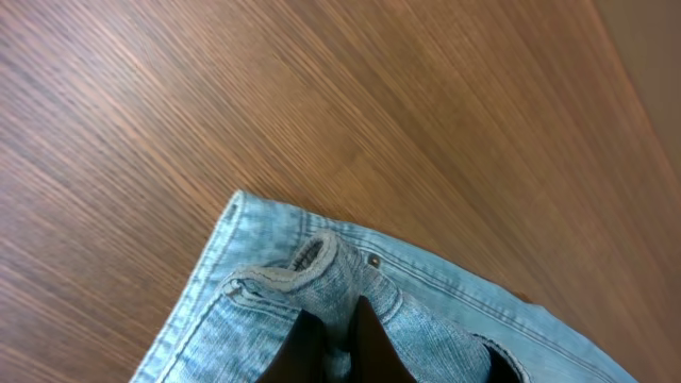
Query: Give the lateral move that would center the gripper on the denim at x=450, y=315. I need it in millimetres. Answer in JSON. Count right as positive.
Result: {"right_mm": 82}
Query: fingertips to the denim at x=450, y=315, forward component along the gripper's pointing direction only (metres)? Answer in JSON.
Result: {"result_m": 0.12}
